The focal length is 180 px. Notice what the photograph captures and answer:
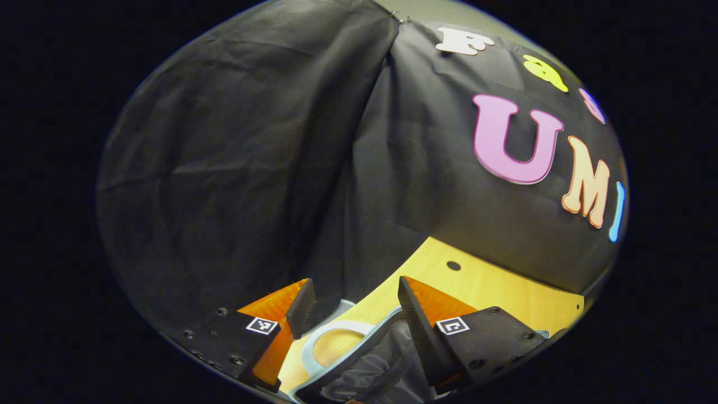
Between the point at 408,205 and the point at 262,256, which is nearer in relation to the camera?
the point at 262,256

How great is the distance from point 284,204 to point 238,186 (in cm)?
15.3

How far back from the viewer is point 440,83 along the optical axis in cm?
44.6

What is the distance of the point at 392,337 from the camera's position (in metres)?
0.214

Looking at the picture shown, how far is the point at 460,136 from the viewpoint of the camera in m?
0.480

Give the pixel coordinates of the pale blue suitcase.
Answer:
(323, 371)

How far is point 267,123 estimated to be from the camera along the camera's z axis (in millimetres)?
336

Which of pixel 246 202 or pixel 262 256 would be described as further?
pixel 262 256

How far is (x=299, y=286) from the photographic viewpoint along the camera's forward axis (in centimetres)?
11.7

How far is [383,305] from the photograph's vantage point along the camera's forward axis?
1.030 ft

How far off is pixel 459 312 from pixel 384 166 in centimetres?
62.5

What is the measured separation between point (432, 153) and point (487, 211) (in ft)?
0.986

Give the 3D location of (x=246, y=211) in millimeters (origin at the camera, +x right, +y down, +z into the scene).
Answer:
(-271, 15, 376)

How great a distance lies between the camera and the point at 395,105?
0.575 m

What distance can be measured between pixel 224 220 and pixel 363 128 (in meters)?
0.574

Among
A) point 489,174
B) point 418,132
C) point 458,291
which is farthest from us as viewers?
point 418,132

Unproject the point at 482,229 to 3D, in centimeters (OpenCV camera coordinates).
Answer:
(43.7, 9.3, 51.6)

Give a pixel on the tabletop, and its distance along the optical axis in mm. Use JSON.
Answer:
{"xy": [453, 265], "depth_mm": 483}

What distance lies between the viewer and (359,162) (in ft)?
2.182
